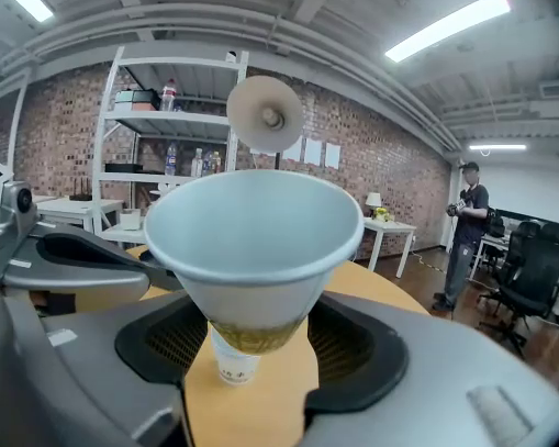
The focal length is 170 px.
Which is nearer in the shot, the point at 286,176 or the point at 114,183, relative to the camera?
the point at 286,176

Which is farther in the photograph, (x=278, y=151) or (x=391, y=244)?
(x=391, y=244)

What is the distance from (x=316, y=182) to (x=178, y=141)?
1736mm

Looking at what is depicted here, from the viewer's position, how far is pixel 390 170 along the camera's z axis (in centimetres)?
231.1

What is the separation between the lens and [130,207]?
122.5 cm

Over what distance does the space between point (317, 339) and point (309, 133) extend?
78.41 inches

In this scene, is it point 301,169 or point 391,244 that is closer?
point 301,169

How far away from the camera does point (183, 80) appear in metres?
0.910

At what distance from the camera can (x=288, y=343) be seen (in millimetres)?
277

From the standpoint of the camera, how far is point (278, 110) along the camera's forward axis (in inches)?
11.28

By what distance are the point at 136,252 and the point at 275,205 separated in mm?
637

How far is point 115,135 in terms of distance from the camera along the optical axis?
1021 millimetres

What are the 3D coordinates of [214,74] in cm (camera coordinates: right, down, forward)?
(-44.7, -109.6, 87.1)

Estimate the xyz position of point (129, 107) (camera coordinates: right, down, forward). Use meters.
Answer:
(-0.960, -0.749, 0.650)

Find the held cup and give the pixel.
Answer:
(253, 252)

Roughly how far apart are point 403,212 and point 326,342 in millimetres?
3401

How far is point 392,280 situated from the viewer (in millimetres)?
2015

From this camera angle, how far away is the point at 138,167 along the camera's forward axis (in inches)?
33.86
